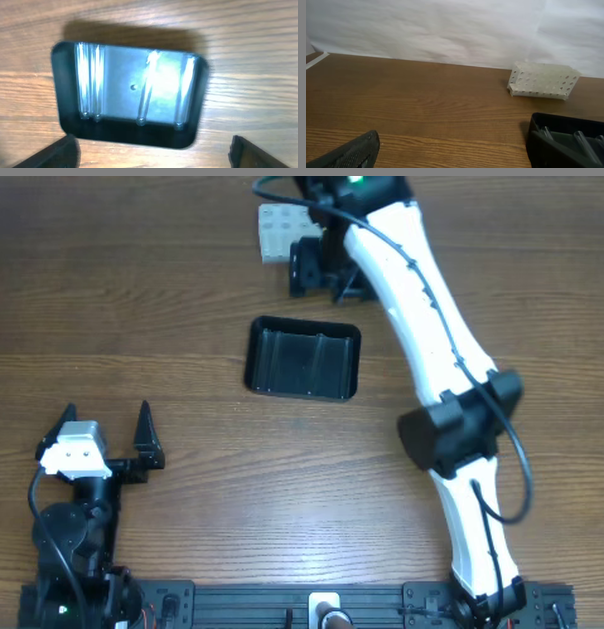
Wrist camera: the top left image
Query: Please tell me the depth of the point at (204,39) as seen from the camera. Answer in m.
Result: 0.245 m.
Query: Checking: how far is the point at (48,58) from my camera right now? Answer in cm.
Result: 26.9 cm.
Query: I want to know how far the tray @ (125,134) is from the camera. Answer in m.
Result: 0.270 m.
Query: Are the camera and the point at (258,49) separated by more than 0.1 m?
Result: Yes.
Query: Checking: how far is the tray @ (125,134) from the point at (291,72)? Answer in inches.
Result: 9.5 in.
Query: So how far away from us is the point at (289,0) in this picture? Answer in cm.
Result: 22.3 cm.
